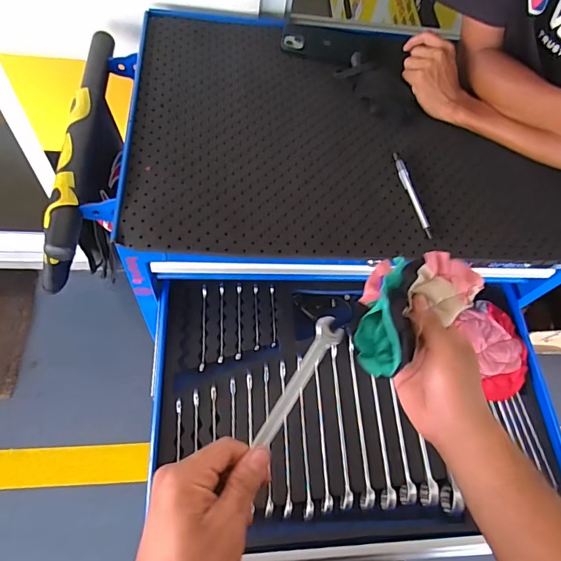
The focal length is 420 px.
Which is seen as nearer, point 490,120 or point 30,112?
point 490,120

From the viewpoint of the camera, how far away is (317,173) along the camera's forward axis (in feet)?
1.997

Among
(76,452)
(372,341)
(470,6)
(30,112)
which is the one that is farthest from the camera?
(76,452)

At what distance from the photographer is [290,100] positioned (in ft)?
2.223

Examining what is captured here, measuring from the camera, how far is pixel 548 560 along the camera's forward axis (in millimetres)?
314

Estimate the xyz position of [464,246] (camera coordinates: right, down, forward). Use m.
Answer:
(0.250, -0.046, 0.578)

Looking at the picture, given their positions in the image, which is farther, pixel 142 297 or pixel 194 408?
pixel 142 297

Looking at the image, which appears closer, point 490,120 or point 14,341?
point 490,120

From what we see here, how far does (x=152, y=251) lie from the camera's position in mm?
514

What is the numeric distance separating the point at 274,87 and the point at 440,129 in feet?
0.906

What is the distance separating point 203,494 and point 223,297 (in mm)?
400

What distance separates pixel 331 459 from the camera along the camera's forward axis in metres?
0.581

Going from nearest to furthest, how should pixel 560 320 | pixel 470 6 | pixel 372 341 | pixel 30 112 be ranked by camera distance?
1. pixel 372 341
2. pixel 470 6
3. pixel 30 112
4. pixel 560 320

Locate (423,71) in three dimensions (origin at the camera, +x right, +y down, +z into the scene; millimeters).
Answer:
(220, -322, 653)

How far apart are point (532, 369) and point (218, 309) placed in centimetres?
50.3

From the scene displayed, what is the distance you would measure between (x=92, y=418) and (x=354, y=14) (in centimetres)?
206.8

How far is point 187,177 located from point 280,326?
0.264m

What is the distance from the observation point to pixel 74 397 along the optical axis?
134.1 centimetres

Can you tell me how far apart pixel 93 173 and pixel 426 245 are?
19.14 inches

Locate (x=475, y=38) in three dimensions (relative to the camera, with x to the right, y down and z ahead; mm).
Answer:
(305, -378, 662)

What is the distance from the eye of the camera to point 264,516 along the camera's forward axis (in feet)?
1.775

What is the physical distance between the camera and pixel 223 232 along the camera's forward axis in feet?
1.769

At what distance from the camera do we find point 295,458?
1.893 feet
